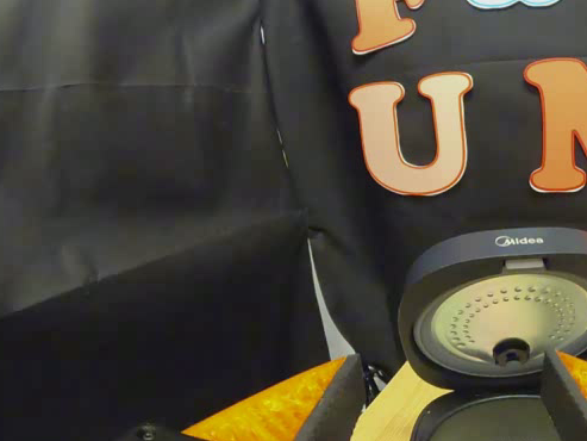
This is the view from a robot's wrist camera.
distance camera the point at 461,230
(in cm) Format: JSON
Answer: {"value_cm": 82.6}
Tell me how far into the scene the point at 451,418 sits, measured from the camera. (in cm) Format: JSON
Answer: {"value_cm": 35.6}
How far would I have to move to get from the point at 579,131 to the point at 451,418 in a straight line? (in cm) Format: JSON
Answer: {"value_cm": 63.8}
Estimate how far from the lens the point at 443,33 is. (in cm) Format: JSON
Answer: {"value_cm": 72.5}
Give me the depth of the point at 459,348. (in cm) Format: JSON
Answer: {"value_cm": 37.4}
